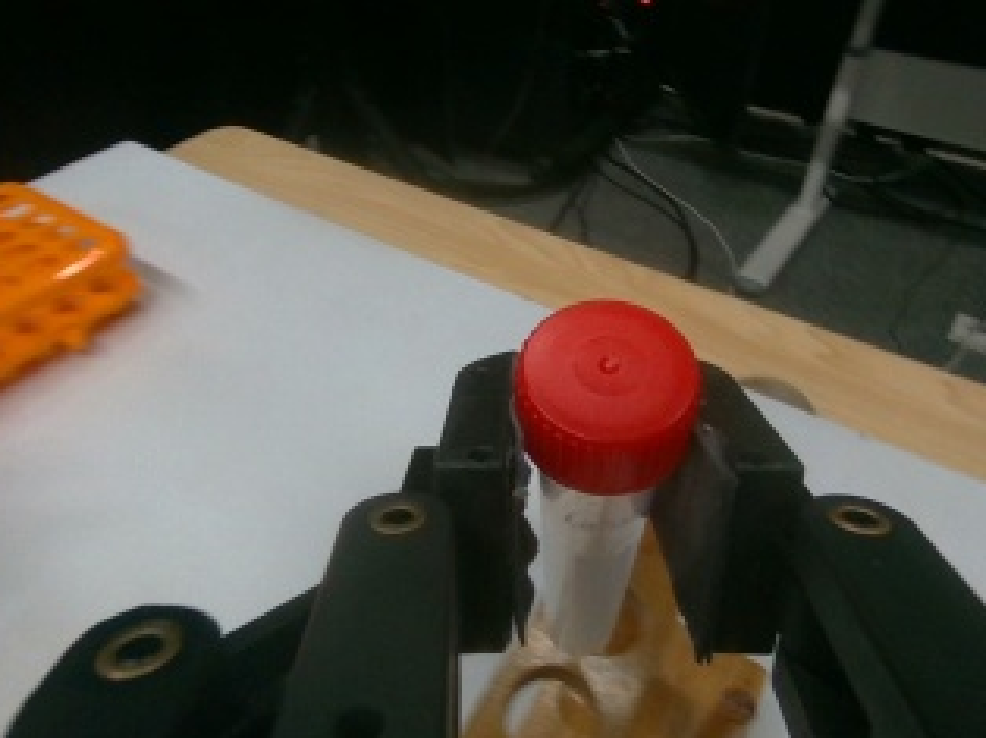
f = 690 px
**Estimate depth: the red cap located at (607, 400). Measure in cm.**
8.0cm

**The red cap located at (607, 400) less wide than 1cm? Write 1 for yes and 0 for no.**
0

